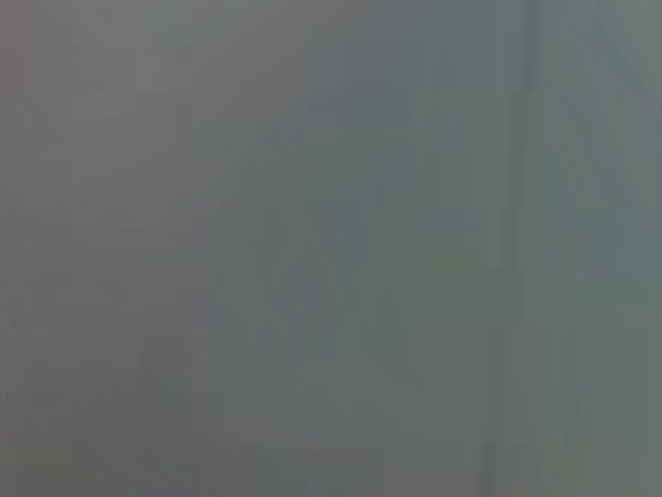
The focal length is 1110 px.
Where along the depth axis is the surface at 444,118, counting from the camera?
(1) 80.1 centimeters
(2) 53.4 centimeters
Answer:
(2) 53.4 centimeters
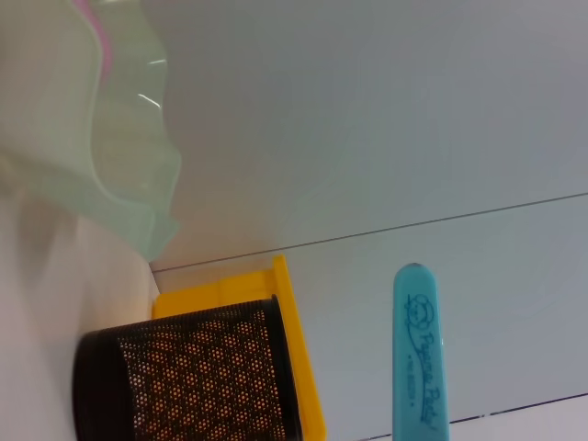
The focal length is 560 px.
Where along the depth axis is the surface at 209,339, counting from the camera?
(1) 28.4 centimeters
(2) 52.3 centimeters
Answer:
(1) 28.4 centimeters
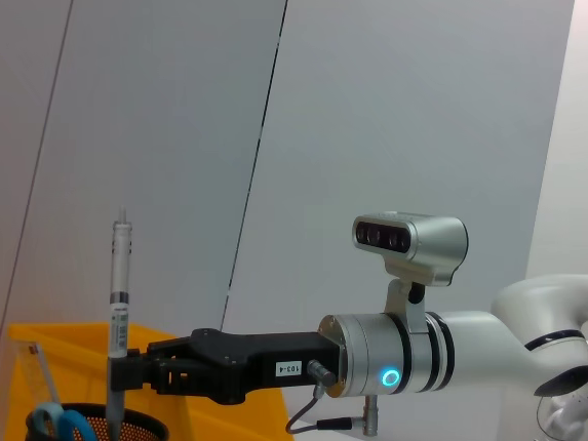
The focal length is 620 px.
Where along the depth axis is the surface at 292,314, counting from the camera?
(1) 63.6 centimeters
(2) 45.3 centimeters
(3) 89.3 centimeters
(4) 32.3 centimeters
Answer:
(3) 89.3 centimeters
